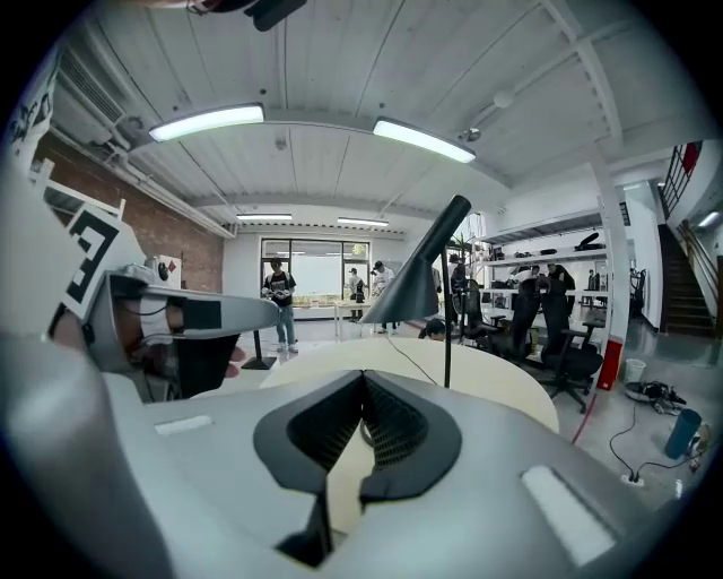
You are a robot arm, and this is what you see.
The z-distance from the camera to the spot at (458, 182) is 7.0 feet.
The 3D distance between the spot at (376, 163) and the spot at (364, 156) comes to 0.7 feet.
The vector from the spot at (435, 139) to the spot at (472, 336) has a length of 6.6 feet.
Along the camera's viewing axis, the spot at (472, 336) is 5.7 feet out.
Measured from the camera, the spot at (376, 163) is 6.1 feet away.
